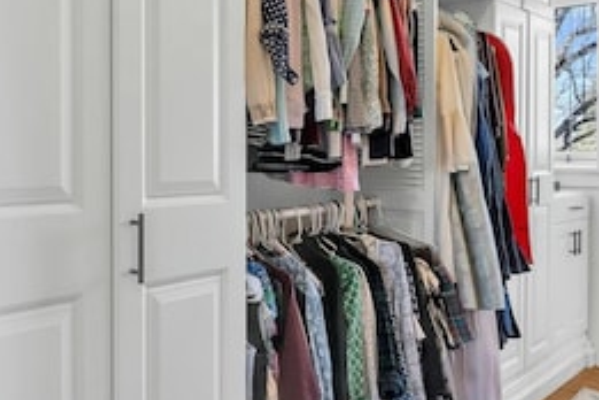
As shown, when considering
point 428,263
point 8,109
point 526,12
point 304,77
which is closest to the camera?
point 8,109

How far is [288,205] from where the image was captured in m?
2.26

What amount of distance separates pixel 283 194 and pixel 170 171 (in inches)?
41.8

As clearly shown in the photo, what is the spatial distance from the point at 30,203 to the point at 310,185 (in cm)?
109

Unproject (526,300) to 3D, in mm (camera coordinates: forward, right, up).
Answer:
(3167, 1031, -457)

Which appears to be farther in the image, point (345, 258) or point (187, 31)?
point (345, 258)

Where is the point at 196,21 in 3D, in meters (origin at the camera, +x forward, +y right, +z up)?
(1.26, -0.24, 0.40)

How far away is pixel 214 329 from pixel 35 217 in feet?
1.80

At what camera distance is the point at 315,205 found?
2204 mm

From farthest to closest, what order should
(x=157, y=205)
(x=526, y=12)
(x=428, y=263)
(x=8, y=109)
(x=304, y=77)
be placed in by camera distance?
(x=526, y=12), (x=428, y=263), (x=304, y=77), (x=157, y=205), (x=8, y=109)

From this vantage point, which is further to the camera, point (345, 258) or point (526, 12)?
point (526, 12)

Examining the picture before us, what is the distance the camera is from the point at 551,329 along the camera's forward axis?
3452 mm

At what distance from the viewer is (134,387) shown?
3.85ft

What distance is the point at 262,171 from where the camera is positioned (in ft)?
6.40

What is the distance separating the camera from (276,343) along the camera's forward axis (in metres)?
1.61

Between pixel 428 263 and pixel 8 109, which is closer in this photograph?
pixel 8 109

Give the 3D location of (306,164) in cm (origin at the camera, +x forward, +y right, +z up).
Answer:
(191, 0, 12)

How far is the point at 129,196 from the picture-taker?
113 cm

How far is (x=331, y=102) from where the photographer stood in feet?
5.52

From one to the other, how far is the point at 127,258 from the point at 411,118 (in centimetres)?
134

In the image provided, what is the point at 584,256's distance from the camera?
380 cm

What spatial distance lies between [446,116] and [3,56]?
165 cm

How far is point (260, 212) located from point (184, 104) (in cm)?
70
